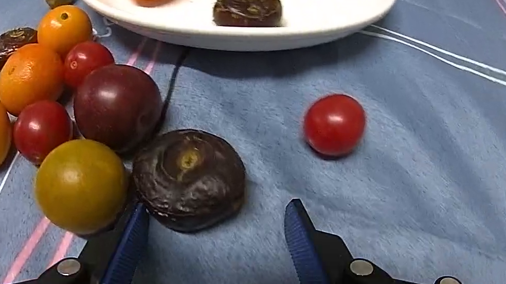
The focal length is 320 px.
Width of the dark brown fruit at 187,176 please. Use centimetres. 4.0 centimetres
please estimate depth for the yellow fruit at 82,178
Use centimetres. 10.5 centimetres
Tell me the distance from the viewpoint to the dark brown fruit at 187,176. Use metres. 0.114 metres
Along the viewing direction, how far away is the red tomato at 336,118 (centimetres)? 13.2 centimetres
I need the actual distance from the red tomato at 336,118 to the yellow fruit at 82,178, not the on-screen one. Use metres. 0.106 metres
